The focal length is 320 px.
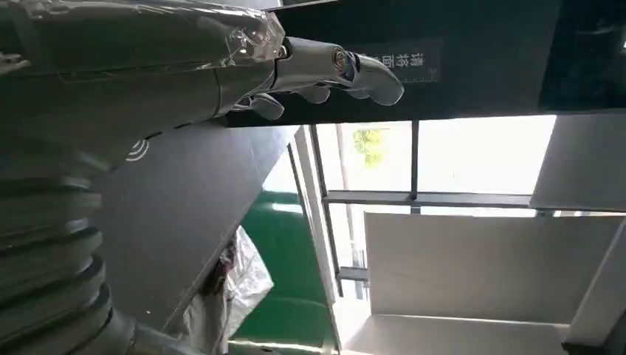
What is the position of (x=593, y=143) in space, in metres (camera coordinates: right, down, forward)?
(1.782, -0.229, 2.021)

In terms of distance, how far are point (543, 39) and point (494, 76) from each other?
0.172ft

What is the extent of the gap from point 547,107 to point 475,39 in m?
0.112

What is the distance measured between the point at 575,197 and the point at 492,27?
8.442ft

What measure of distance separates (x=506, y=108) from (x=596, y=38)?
0.095 meters

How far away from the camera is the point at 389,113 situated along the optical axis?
39.7 cm

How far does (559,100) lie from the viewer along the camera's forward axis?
1.112 feet

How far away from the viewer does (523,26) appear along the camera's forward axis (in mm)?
313

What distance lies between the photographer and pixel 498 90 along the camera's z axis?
0.350 meters

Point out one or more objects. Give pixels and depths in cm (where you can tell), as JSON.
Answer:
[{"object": "parcel", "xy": [244, 284]}, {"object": "black post", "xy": [472, 60], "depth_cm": 34.0}]

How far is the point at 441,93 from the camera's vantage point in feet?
1.207

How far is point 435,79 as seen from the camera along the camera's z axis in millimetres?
361

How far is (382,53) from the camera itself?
36.1 cm

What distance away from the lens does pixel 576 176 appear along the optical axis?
2169mm

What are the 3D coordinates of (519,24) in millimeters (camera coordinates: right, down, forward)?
(201, -155, 312)
